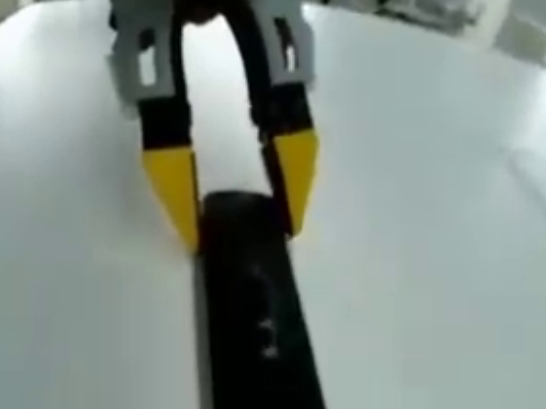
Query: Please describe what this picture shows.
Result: A gripper with two yellow-tipped fingers is positioned around the end of a long black object on a plain white surface.
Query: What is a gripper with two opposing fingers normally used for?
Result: It is normally used for grasping and holding objects.
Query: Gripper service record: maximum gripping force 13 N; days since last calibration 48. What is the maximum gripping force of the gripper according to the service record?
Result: The maximum gripping force of the gripper is 13 N.
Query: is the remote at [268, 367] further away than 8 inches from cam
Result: Nope
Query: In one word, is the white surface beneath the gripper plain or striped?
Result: Plain
